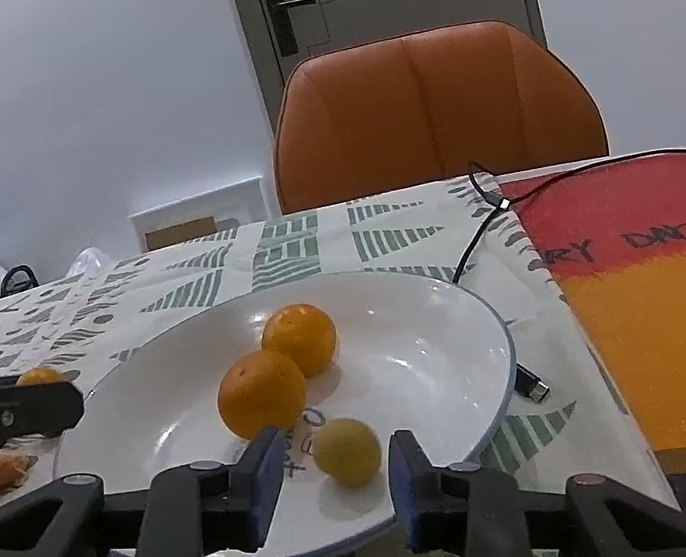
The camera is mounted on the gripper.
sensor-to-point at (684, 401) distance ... 223 mm
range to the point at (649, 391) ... 236 mm
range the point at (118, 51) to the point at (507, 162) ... 1381 mm
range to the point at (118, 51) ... 1658 mm
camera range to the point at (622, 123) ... 1290 mm
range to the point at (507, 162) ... 831 mm
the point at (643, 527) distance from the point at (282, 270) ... 404 mm
